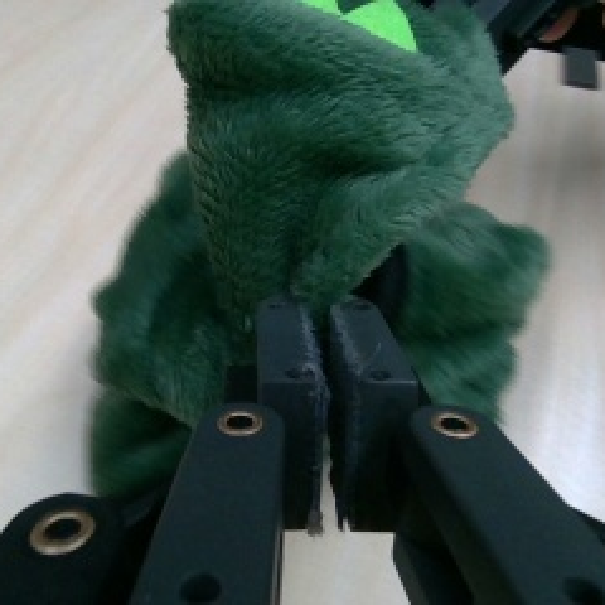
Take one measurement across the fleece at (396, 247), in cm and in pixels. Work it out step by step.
True size ≈ 12.0 cm
Edge pixels: (127, 247), (545, 247)
Size in the image = 545 - 127 = 418 px
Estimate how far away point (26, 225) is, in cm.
25.0
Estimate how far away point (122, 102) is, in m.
0.315
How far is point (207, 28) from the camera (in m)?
0.092
